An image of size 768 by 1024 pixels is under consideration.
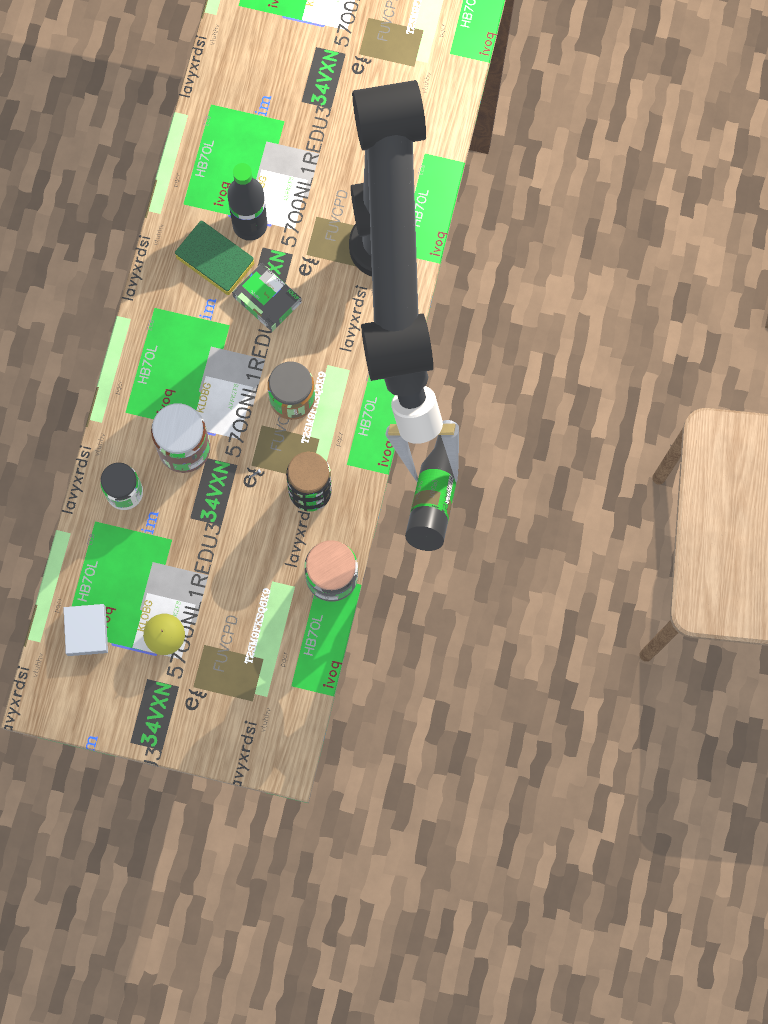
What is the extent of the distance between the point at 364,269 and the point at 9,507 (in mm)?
1174

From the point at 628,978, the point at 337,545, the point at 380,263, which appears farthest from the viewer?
the point at 628,978

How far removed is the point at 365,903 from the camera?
394.7 cm

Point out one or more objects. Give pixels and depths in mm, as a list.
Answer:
- bottle (247,204): 3196 mm

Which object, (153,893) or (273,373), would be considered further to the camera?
(153,893)

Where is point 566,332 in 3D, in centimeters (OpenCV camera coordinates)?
(39.3, -38.7, 421.5)

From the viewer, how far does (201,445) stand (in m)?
3.152

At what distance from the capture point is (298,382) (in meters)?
3.187

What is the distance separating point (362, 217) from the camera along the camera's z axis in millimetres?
3115

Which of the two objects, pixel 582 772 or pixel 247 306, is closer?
pixel 247 306

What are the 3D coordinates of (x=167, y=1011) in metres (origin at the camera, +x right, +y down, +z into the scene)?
(-0.431, 0.995, 3.896)

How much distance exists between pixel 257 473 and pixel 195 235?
42.4 cm

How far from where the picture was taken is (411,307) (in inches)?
110.23

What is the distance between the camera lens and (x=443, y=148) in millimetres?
3385

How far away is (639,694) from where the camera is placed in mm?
4047

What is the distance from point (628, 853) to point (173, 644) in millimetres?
1276

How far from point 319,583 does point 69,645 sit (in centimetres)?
42.1

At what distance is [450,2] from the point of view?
3.445 meters
